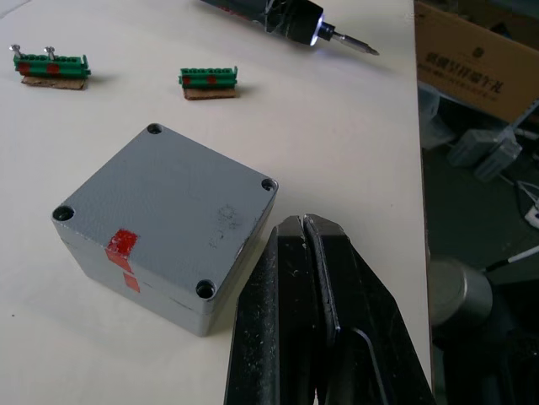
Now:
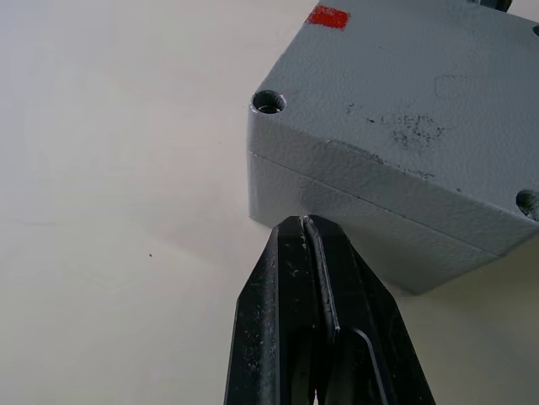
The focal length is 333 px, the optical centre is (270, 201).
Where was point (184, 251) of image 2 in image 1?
[36, 309]
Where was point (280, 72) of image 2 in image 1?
[76, 197]
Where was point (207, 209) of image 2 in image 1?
[56, 275]
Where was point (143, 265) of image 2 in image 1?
[1, 324]
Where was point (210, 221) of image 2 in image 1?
[58, 283]
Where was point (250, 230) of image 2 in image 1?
[88, 286]
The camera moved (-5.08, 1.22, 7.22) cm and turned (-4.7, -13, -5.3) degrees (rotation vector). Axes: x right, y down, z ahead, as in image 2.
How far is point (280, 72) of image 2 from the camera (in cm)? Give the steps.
Match in image 1: (76, 197)
Lens distortion: small
Corrected for the turn = (76, 197) rotated by (4.7, 13, 5.3) degrees = (168, 158)
Disparity in x = 168 - 280 = -112 px
Pixels from centre = 168 - 270 = -102 px
Depth = (focal length * move right - pixels from centre * move ahead) / disparity = (333 * (-5.08) - (-102) * 7.22) / (-112) = (-1691.64 - (-736.44)) / (-112) = -955.2 / (-112) = 8.5 cm
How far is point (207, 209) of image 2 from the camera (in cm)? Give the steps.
Match in image 1: (56, 275)
Lens distortion: small
Corrected for the turn = (56, 275) rotated by (4.7, 13, 5.3) degrees = (148, 226)
Disparity in x = 148 - 207 = -59 px
Pixels from centre = 148 - 270 = -122 px
Depth = (focal length * move right - pixels from centre * move ahead) / disparity = (333 * (-5.08) - (-122) * 7.22) / (-59) = (-1691.64 - (-880.84)) / (-59) = -810.8 / (-59) = 13.7 cm
